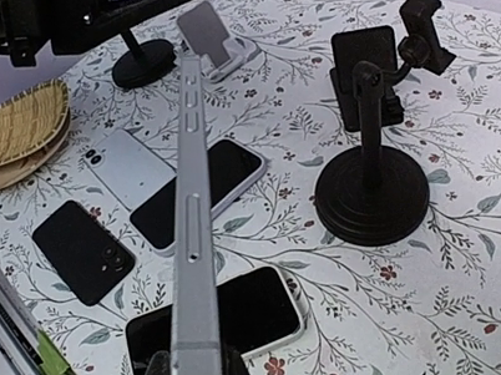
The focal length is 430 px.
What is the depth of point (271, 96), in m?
0.53
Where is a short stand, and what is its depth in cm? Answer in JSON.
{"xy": [147, 62], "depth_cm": 65.5}
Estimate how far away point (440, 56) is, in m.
0.29
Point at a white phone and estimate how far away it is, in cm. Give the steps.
Pixel: (122, 162)
Edges: (107, 186), (147, 149)
Apparent size = √((147 − 107)² + (186 − 149)²) = 54 px
True size ≈ 6.9 cm
Depth = focal length × true size ÷ apparent size = 430 × 6.9 ÷ 54 = 54.9 cm
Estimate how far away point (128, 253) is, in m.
0.43
